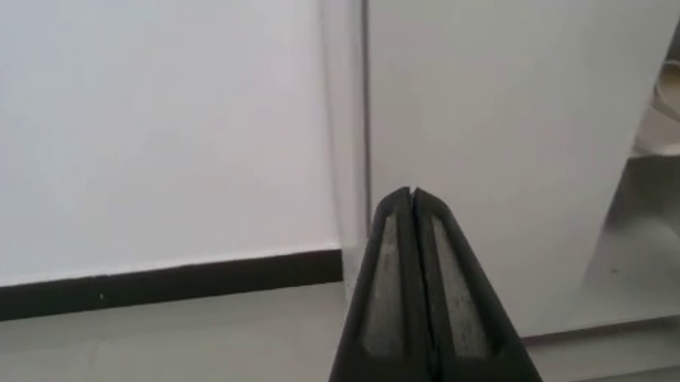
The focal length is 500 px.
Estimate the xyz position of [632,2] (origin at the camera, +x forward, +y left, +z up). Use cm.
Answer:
(38.1, -23.0, 14.8)

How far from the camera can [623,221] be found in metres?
0.77

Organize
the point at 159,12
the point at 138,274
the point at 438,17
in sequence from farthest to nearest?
the point at 138,274, the point at 159,12, the point at 438,17

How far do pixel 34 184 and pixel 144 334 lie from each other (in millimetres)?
279

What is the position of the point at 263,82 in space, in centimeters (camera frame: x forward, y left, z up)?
(67.8, 10.2, 14.5)

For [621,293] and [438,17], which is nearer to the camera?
[438,17]

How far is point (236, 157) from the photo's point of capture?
2.399ft

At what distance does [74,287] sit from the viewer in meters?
0.80

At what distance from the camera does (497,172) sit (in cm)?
45.7

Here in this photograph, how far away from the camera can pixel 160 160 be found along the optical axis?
2.363 ft

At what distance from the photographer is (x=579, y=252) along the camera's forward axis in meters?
0.54

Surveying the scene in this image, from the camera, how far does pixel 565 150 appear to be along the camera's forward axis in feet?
1.49

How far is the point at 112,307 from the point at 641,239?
0.87 meters

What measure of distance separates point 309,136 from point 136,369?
445mm

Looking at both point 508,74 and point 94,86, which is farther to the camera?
point 94,86

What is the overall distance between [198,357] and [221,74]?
1.413ft

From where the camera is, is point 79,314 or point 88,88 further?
point 79,314

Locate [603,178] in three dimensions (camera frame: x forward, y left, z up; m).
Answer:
(0.481, -0.266, 0.012)

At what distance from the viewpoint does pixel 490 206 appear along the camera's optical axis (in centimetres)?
48.0

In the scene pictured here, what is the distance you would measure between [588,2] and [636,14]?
0.152 feet

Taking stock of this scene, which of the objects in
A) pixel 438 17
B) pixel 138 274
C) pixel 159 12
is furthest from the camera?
pixel 138 274

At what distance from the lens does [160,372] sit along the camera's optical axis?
2.468 feet

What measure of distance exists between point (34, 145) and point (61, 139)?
0.120ft
